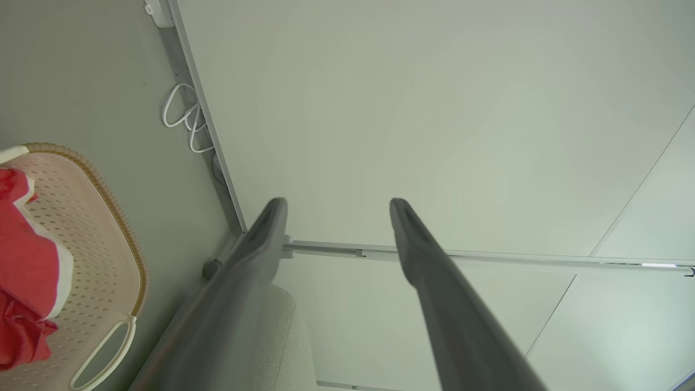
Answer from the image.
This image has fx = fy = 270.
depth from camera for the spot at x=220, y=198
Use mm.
Around 901 mm.
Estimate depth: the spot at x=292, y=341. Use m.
Around 0.615 m.
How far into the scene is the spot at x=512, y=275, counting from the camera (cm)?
Around 87.6 cm.
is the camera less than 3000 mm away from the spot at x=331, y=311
Yes.
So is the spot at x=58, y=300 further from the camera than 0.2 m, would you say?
Yes.
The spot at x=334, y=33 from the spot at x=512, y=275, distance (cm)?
Around 91.1 cm.
